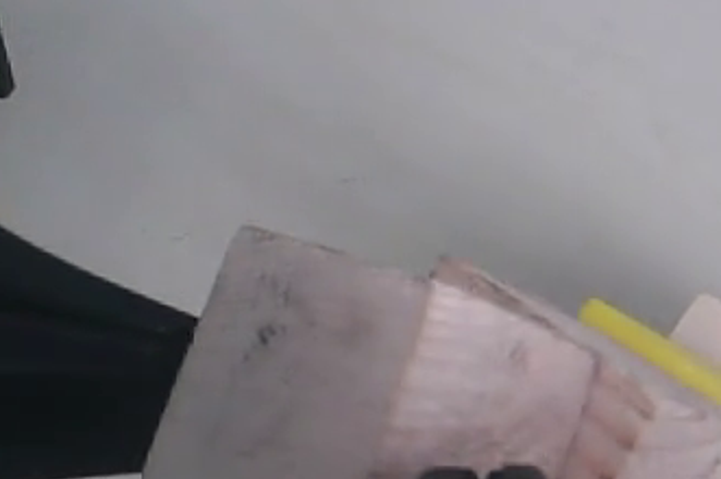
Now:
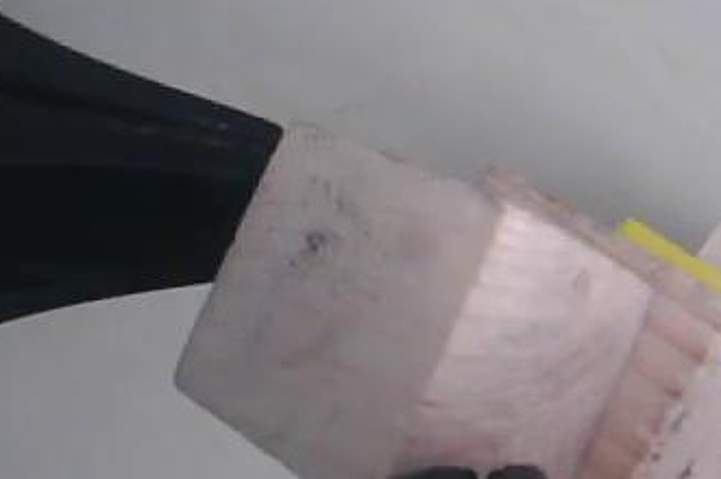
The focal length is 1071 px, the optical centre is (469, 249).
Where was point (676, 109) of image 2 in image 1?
[669, 182]
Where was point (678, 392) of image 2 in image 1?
[610, 478]
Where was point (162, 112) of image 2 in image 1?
moved
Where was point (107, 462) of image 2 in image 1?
out of view
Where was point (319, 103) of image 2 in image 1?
[329, 176]
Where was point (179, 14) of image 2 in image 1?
[200, 90]
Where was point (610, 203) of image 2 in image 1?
[607, 274]
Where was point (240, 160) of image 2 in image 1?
moved
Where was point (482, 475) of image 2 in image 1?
on the gripper
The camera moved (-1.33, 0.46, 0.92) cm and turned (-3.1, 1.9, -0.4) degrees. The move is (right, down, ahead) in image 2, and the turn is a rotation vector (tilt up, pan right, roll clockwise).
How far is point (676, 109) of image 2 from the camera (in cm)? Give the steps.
Same point in image 1: (669, 182)
Lens distortion: small
Without the rotation = (669, 182) rotated by (3.1, -1.9, 0.4) degrees = (634, 125)
Shift in x = 634 - 676 = -42 px
Pixels from centre = 634 - 469 = 165 px
Depth = (focal length × move right - pixels from centre × move ahead) / shift = (1071 × (-1.33) - 165 × 0.92) / (-42) = (-1424.43 - 151.8) / (-42) = -1576.23 / (-42) = 37.5 cm
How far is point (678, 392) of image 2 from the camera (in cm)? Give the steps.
Same point in image 1: (610, 478)
Lens distortion: small
Without the rotation = (610, 478) rotated by (3.1, -1.9, 0.4) degrees = (571, 418)
Shift in x = 571 - 678 = -107 px
Pixels from centre = 571 - 469 = 102 px
Depth = (focal length × move right - pixels from centre × move ahead) / shift = (1071 × (-1.33) - 102 × 0.92) / (-107) = (-1424.43 - 93.84) / (-107) = -1518.27 / (-107) = 14.2 cm
